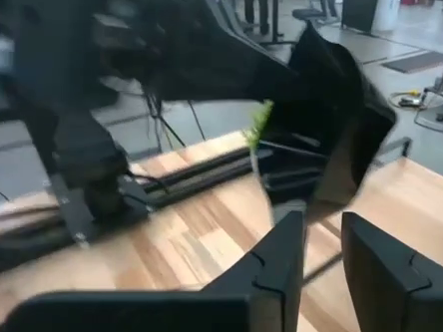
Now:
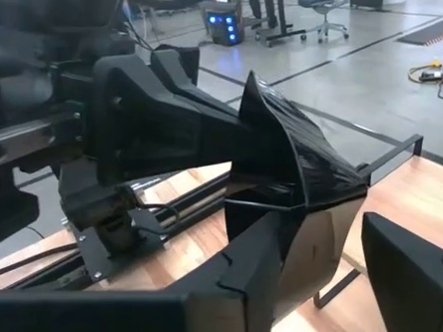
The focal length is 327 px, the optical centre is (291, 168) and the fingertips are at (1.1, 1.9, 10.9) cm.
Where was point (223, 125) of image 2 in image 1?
[276, 65]
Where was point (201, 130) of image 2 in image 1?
[256, 65]
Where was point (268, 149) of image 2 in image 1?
[308, 97]
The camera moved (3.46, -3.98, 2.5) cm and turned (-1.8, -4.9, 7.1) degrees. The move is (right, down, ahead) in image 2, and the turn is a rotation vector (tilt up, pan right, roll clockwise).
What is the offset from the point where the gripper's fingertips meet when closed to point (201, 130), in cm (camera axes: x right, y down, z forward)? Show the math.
Same point in image 1: (256, 65)
Lens distortion: small
Corrected for the turn = (256, 65) rotated by (1.8, 4.9, -7.1) degrees = (271, 58)
Disparity in y = 58 − 130 = -72 px
Pixels from centre = 58 − 168 = -110 px
Depth = (focal length × move down − pixels from centre × move ahead) ÷ disparity = (327 × (-3.98) − (-110) × 2.5) ÷ (-72) = (-1301.46 − (-275)) ÷ (-72) = -1026.46 ÷ (-72) = 14.3 cm
Right of the camera = (x − centre x) × depth ÷ focal length = (201 − 291) × 14.3 ÷ 327 = -3.9 cm
Down from the camera = (y − centre y) × depth ÷ focal length = (130 − 168) × 14.3 ÷ 327 = -1.7 cm
From the fingertips = (right, down, depth) − fingertips = (-3.9, -1.7, 14.3) − (1.1, 1.9, 10.9) = (-5.0, -3.6, 3.4) cm
Between the fingers? no
